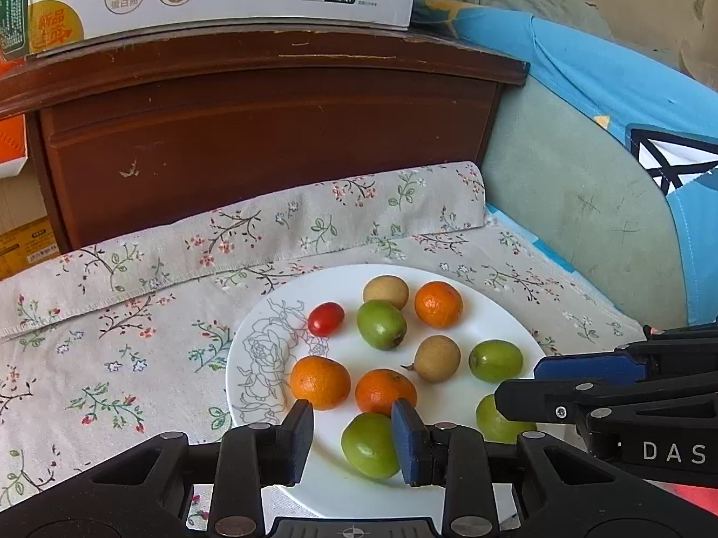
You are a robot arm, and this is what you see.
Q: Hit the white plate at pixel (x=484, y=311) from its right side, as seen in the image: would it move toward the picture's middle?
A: Yes.
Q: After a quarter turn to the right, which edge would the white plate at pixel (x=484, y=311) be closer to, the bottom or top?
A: Bottom.
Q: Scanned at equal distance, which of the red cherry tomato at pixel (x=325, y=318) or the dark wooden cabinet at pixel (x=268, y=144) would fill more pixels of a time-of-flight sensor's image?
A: The dark wooden cabinet.
